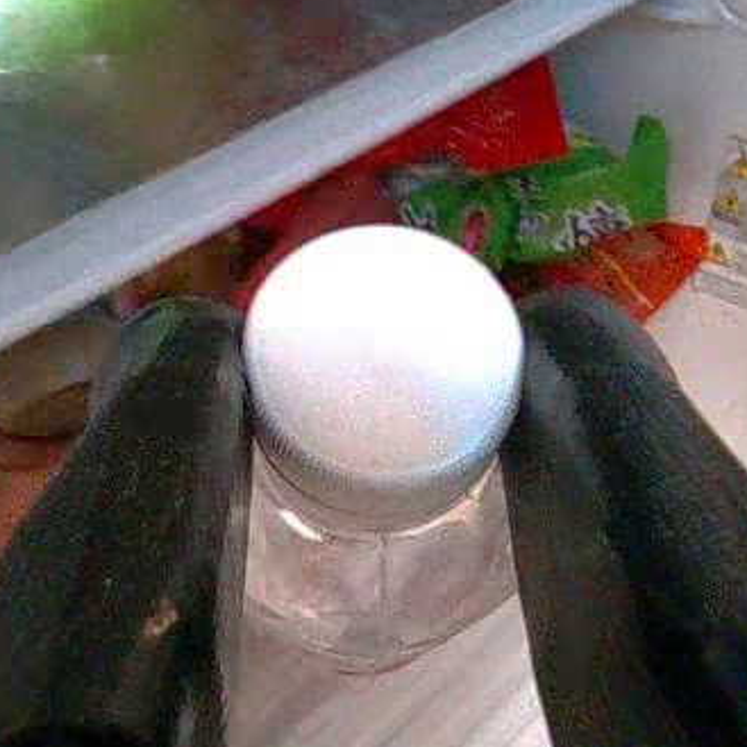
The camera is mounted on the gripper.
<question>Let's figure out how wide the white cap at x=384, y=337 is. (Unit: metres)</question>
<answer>Approximately 0.028 metres</answer>
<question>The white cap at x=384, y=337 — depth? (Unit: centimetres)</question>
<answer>Approximately 9.1 centimetres</answer>
